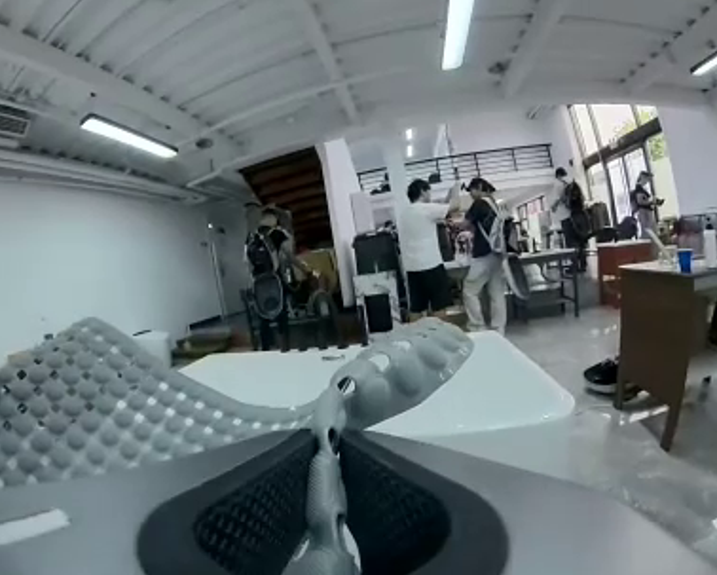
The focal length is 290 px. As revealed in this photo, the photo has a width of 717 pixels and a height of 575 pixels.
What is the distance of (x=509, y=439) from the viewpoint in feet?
1.722

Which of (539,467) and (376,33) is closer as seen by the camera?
(539,467)

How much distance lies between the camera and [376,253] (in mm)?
3566

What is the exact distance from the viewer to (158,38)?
1386 millimetres

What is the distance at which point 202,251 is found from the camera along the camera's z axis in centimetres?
458.7

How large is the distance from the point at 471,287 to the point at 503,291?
0.324 meters

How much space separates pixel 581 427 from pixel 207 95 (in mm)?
3752

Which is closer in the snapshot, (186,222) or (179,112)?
(179,112)

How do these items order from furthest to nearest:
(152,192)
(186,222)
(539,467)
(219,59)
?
1. (186,222)
2. (152,192)
3. (219,59)
4. (539,467)

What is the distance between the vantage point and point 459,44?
1.764m

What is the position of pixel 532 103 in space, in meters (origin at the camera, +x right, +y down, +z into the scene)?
(2.120, -2.180, 2.870)

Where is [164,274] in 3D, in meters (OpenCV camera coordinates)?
(-2.883, -0.198, 3.726)

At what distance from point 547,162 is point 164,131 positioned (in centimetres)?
761.4

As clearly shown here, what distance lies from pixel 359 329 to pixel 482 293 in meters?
1.469

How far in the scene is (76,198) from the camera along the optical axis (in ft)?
7.904

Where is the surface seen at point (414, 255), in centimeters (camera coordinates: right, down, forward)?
(51.9, -29.6, 264.0)

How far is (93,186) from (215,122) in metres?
1.744

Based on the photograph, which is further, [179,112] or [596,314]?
[596,314]

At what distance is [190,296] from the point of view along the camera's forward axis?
4235mm

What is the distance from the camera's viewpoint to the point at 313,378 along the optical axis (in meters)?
0.999

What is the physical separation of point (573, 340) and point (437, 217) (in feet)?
5.508

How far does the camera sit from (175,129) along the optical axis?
2.367 metres

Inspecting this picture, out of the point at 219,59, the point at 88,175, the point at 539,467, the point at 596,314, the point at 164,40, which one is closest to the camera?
the point at 539,467
